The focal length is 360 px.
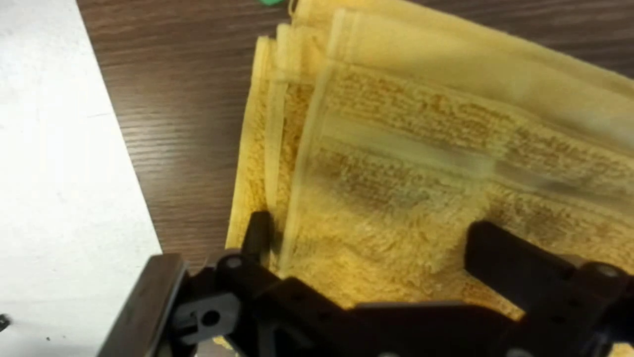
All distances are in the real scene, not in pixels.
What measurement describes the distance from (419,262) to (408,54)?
81 mm

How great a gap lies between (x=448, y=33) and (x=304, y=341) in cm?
10.5

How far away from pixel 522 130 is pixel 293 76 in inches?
3.27

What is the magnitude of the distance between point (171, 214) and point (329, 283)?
82 millimetres

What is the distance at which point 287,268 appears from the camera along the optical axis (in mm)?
154

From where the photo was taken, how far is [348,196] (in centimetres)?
14.2

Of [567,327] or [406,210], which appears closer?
[567,327]

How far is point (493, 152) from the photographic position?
0.13 m

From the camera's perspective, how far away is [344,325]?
0.08m

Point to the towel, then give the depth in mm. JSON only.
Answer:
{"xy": [421, 168], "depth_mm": 135}

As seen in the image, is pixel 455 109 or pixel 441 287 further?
pixel 441 287

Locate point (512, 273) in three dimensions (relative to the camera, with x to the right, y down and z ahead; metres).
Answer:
(0.067, 0.033, 0.125)

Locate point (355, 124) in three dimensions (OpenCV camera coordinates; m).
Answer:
(0.014, -0.020, 0.132)

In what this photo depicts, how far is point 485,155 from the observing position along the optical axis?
0.13m

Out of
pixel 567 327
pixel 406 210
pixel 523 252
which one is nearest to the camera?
pixel 567 327

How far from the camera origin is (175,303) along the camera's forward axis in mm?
97

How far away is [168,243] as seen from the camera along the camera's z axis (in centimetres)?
18.1

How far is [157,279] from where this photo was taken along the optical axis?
102 mm
